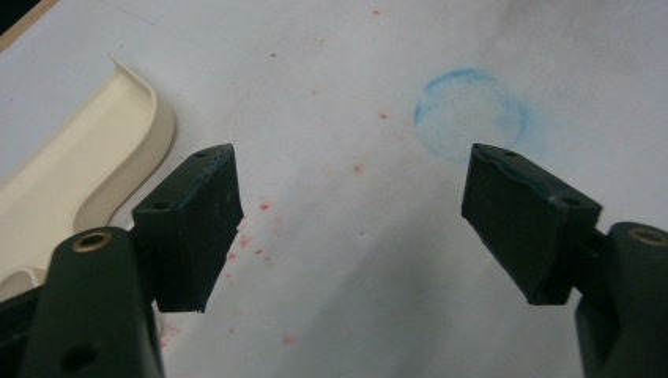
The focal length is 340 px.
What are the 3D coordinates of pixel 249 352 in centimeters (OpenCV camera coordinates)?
(-3.3, 6.3, 13.1)

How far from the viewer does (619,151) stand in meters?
0.12

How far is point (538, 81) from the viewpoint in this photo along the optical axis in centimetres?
14.5

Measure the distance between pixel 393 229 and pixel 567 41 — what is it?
0.374ft

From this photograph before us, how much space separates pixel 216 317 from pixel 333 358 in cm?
5.2

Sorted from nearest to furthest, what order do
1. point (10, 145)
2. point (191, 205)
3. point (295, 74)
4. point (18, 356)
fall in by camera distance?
point (18, 356) < point (191, 205) < point (295, 74) < point (10, 145)

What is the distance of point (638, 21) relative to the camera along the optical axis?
144mm

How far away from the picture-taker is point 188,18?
246mm

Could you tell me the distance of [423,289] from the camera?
0.12 m

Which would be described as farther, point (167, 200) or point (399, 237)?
point (399, 237)

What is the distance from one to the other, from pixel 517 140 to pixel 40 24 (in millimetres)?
410

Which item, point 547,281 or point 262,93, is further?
point 262,93

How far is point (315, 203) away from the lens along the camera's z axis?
0.15 metres

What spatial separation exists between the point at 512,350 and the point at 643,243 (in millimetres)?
59

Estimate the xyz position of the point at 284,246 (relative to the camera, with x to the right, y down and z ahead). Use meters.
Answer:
(-0.021, 0.024, 0.146)

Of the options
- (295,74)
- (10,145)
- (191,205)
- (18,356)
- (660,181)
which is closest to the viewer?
(18,356)

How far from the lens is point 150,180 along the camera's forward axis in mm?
184

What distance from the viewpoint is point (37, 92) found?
263 millimetres

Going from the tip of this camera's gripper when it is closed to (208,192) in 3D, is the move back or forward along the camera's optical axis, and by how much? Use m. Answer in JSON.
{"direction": "back", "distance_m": 0.019}

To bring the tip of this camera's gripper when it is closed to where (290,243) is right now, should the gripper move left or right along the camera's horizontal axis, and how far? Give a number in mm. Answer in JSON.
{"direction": "left", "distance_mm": 23}

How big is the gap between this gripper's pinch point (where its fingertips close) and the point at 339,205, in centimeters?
4.1

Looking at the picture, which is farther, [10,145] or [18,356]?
[10,145]

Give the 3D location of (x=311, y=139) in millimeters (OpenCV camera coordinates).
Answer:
(-11, -24, 166)

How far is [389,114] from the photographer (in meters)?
0.16

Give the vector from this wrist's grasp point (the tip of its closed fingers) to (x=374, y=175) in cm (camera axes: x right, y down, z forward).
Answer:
(1.3, -0.1, 4.1)

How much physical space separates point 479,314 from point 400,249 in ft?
0.11

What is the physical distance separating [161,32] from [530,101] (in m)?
0.25
